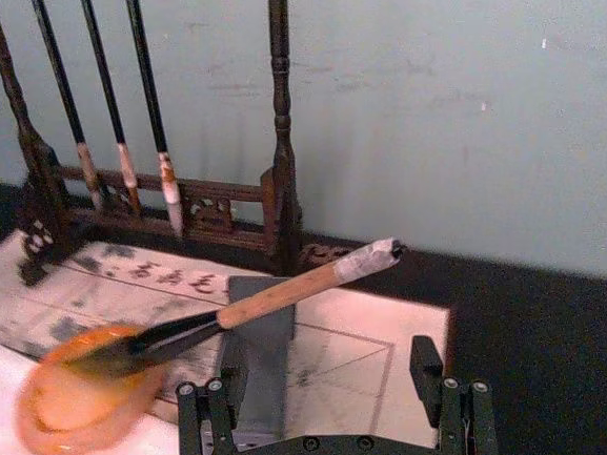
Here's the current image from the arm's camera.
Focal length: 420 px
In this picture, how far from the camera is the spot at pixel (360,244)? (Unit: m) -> Around 0.456 meters.
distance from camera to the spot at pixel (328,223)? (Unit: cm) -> I'd say 47.3 centimeters.
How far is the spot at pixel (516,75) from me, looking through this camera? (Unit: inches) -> Close to 13.2 inches.
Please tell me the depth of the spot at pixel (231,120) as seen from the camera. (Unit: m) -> The spot at pixel (231,120) sits about 0.450 meters away.
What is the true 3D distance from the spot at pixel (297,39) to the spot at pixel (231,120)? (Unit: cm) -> About 11.5 centimeters, straight-line.
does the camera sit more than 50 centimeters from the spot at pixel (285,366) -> Nope.
